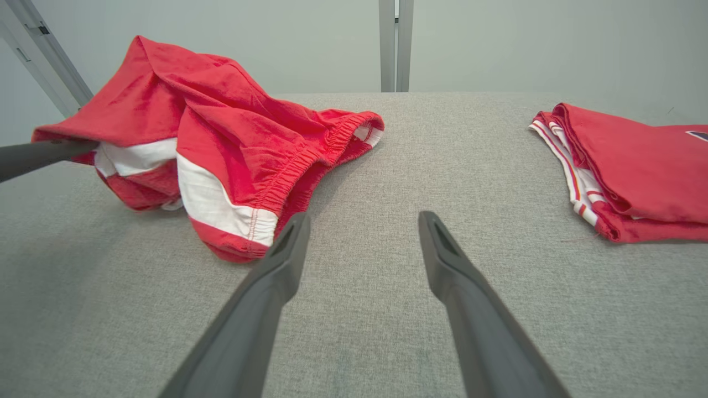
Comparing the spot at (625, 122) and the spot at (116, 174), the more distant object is the spot at (625, 122).
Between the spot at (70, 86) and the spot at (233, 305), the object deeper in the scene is the spot at (70, 86).
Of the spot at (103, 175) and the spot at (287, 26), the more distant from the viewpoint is the spot at (287, 26).
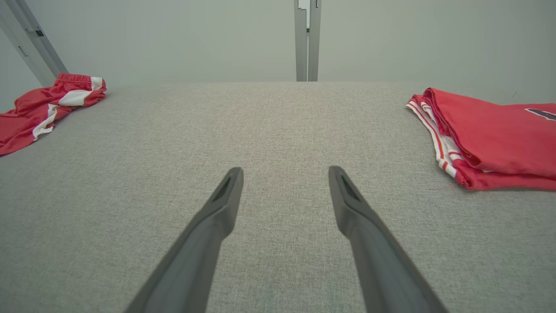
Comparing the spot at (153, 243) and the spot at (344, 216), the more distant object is the spot at (153, 243).
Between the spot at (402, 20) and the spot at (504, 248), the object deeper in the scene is the spot at (402, 20).
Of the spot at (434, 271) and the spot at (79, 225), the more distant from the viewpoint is the spot at (79, 225).
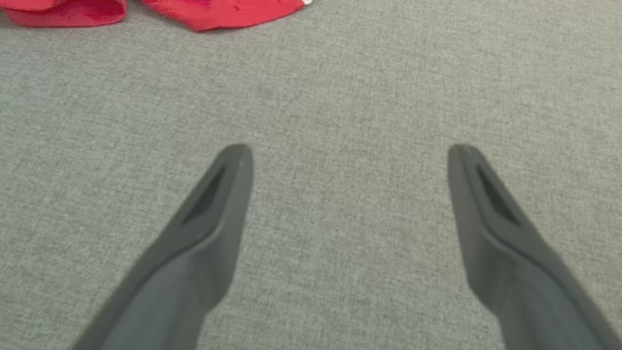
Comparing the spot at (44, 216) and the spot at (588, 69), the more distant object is the spot at (588, 69).
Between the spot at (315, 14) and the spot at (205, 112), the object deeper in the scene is the spot at (315, 14).
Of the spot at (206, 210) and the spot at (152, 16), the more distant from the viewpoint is the spot at (152, 16).
